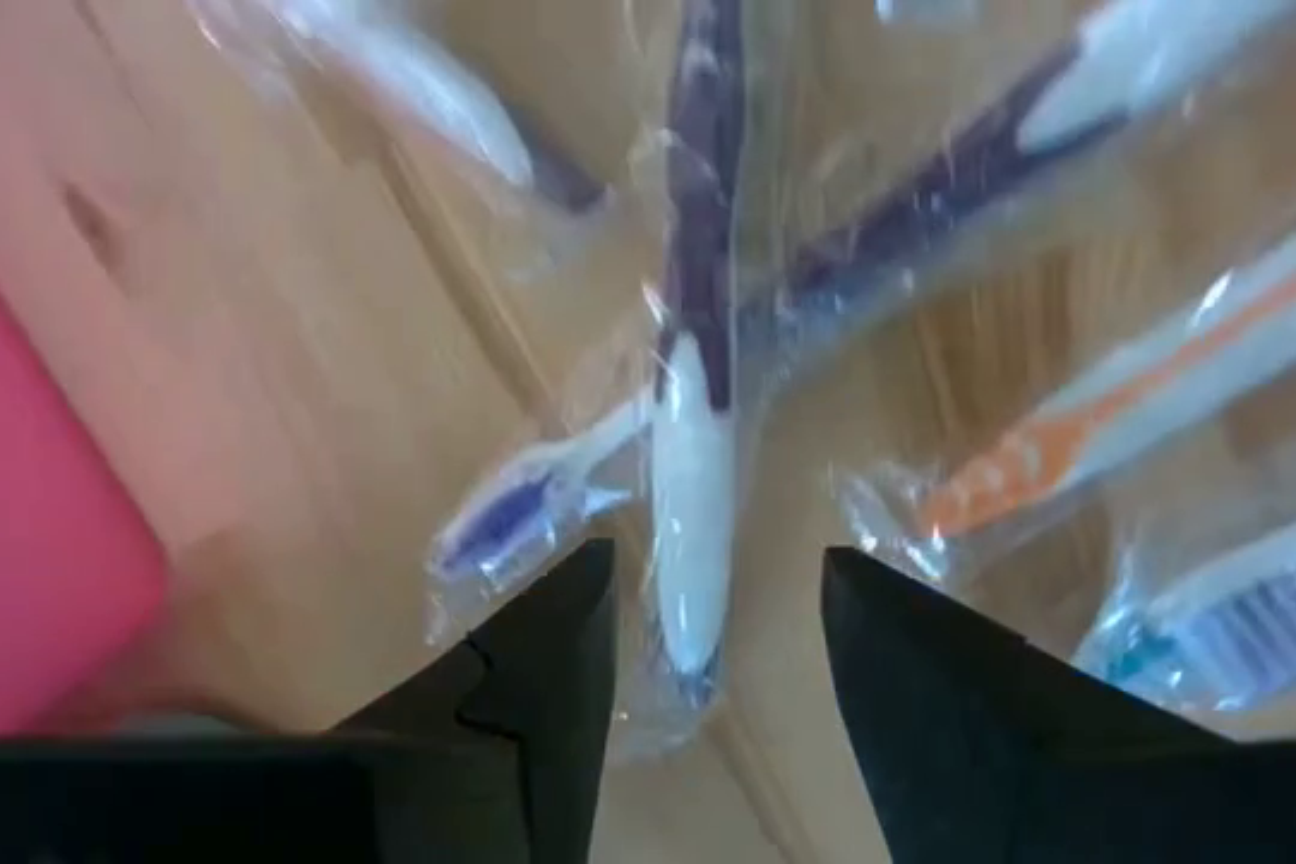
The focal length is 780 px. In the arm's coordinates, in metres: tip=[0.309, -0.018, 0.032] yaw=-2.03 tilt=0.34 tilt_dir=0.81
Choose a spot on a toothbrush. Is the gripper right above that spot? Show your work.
Toothbrush: pixel (1275, 313)
Where the gripper would land: (757, 514)
Offset right in the image ≈ 0.068 m
Offset up in the image ≈ 0.036 m
Image right, in the arm's axes = (cos(yaw), sin(yaw)) = (cos(-2.03), sin(-2.03)) = (-0.443, -0.896)
Image up, in the arm's axes = (-sin(yaw), cos(yaw)) = (0.896, -0.443)
Move = offset right × image right + offset up × image up = 0.068 × (-0.443, -0.896) + 0.036 × (0.896, -0.443) = (0.002, -0.077) m
Goal = tip + move = (0.309, -0.018) + (0.002, -0.077) = (0.311, -0.095) m
Length of the move = √(0.002² + (-0.077)²) = 0.077 m
Lined up (within 0.02 m)? 0.077 ≥ 0.02, so no
